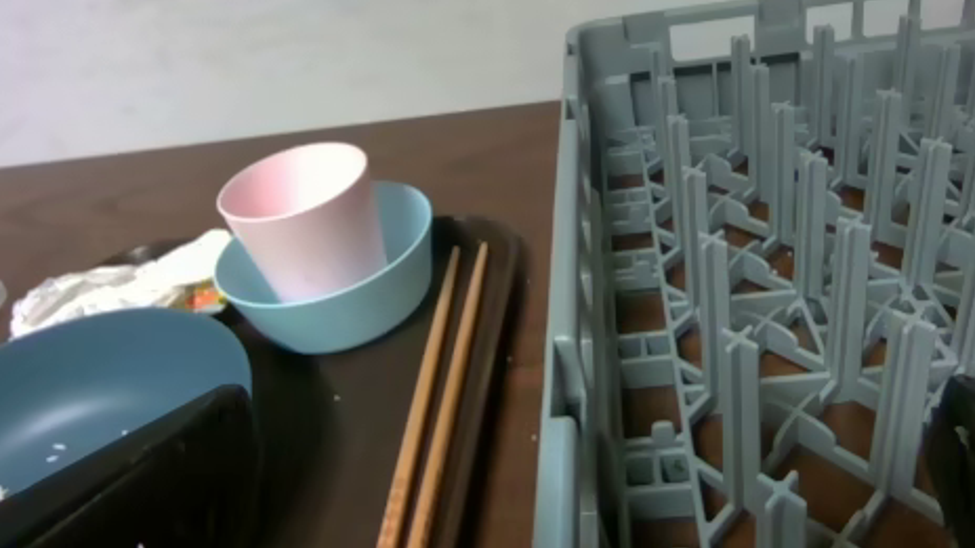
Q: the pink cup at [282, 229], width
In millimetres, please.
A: 65 millimetres.
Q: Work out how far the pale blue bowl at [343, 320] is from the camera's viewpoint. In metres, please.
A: 0.345 metres.
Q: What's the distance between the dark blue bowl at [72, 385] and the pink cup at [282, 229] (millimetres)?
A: 137 millimetres.
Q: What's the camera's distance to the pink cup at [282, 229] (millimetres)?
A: 324 millimetres.
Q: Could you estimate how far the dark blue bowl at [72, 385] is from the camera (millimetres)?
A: 337 millimetres.
